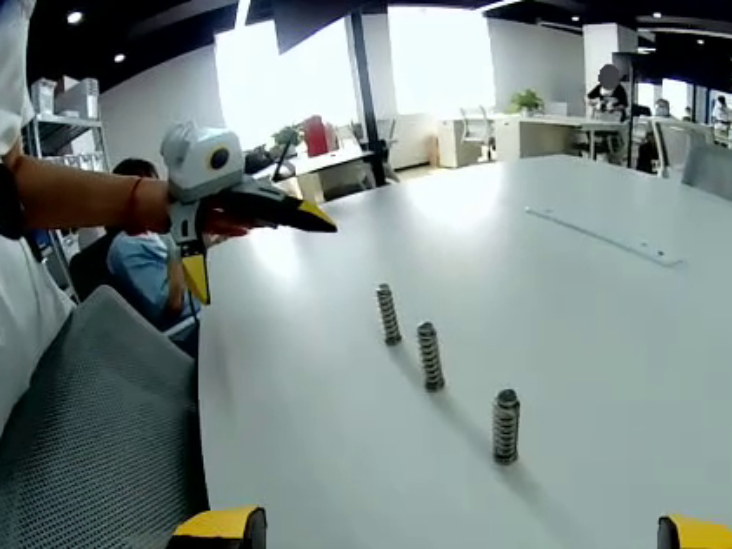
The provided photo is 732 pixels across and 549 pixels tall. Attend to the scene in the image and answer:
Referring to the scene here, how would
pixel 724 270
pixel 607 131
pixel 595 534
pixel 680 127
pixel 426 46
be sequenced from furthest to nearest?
pixel 426 46 > pixel 607 131 > pixel 680 127 > pixel 724 270 > pixel 595 534

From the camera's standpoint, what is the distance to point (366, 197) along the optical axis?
898 millimetres

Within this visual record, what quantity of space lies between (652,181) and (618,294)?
70.8 cm

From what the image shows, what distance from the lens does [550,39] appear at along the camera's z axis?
4427 millimetres

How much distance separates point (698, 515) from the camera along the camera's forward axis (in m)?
0.114

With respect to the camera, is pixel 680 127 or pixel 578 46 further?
pixel 578 46

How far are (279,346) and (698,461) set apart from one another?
0.394 m

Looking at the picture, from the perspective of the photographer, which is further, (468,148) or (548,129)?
(468,148)

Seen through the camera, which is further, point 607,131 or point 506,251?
point 607,131

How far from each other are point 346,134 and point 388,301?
4032mm

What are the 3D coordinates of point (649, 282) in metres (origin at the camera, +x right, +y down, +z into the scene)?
(0.331, -0.005, 0.345)

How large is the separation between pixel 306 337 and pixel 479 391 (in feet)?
0.643

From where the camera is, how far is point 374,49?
13.645ft

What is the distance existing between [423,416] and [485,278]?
0.218 metres

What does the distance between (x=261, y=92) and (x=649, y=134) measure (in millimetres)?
4677

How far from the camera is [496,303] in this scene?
36.7 centimetres

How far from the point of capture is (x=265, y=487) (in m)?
0.226

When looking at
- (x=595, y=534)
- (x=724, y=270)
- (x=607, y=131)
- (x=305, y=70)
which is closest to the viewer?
(x=595, y=534)

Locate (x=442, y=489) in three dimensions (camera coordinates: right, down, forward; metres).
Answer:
(0.043, 0.131, 0.195)

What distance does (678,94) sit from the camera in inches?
125.00

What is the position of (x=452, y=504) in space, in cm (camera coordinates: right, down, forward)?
(4.7, 13.6, 18.3)

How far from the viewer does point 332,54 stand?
12.884 ft

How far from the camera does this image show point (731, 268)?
337 mm
